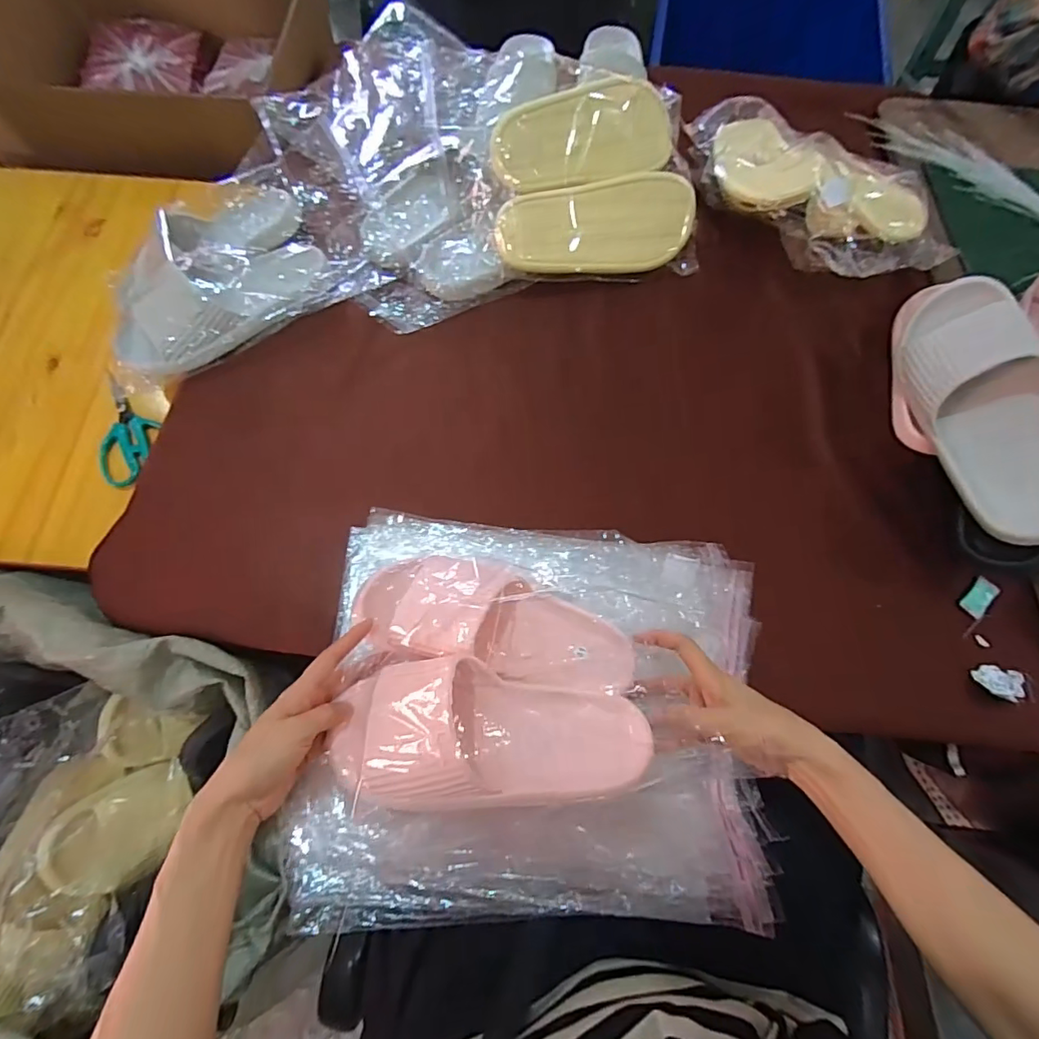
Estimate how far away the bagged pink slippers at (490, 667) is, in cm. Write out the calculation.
Edges: (330, 740), (653, 738)
Real span ≈ 27.0 cm
Span in the image = √((653 − 330)² + (740 − 738)²) = 323 px
Focal length ≈ 510 px
Distance from the camera = focal length × real span ÷ span in the image = 510 × 27.0 ÷ 323 = 42.6 cm
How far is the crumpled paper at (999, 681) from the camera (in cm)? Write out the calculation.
Edges: (969, 674), (1029, 691)
Real span ≈ 6.2 cm
Span in the image = √((1029 − 969)² + (691 − 674)²) = 62 px
Distance from the camera = focal length × real span ÷ span in the image = 510 × 6.2 ÷ 62 = 51.0 cm
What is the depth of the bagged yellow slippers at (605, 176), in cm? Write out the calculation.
Edges: (495, 178), (687, 179)
Real span ≈ 23.8 cm
Span in the image = √((687 − 495)² + (179 − 178)²) = 192 px
Distance from the camera = focal length × real span ÷ span in the image = 510 × 23.8 ÷ 192 = 63.2 cm
